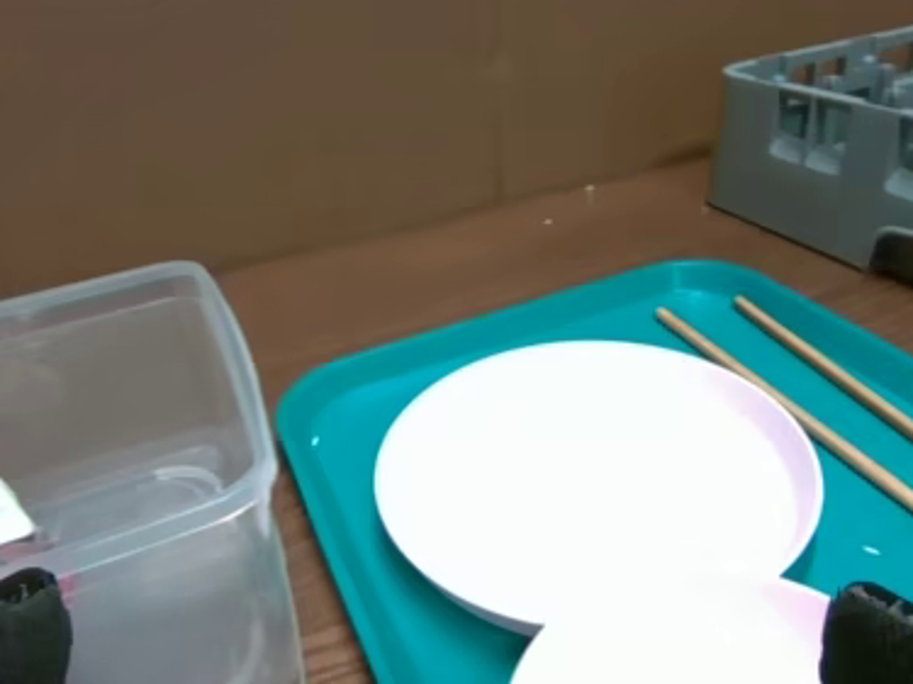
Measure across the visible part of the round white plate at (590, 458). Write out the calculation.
Actual size ≈ 18.3 cm
Opposite edges: (384, 523), (797, 428)
Apparent size = sqrt((797 - 384)^2 + (523 - 428)^2) = 424 px
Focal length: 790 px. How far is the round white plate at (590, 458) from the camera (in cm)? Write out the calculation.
Depth = focal length * actual size / apparent size = 790 * 18.3 / 424 = 34.1 cm
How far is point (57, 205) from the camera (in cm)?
54.7
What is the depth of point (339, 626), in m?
0.304
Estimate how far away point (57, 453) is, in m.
0.373
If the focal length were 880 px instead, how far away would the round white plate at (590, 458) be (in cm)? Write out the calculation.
Depth = focal length * actual size / apparent size = 880 * 18.3 / 424 = 38.0 cm
